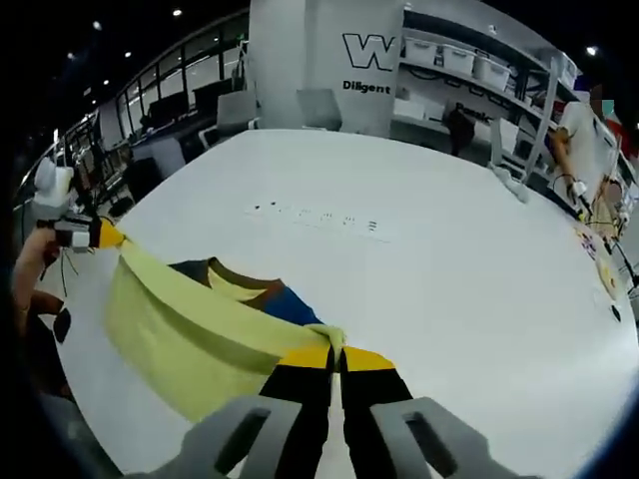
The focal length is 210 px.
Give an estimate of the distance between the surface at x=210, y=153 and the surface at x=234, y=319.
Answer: 79.0cm.
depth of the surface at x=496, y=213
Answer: 42.8cm.
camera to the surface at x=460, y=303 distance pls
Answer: 25.5cm.
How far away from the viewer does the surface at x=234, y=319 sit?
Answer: 15.0cm.
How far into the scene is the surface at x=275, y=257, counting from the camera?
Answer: 31.0cm.
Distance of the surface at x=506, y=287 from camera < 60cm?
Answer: Yes.
